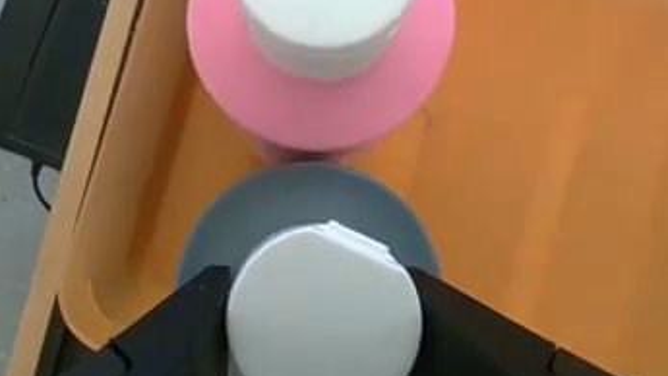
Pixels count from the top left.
If the camera swivels sideways, in which direction, left or right, is the orange tray @ (634, 121) lost before it is ever centred?
Answer:
left
Left or right: which direction should I push the orange tray @ (634, 121) to close its gap with the photo's centre line?
Answer:
left
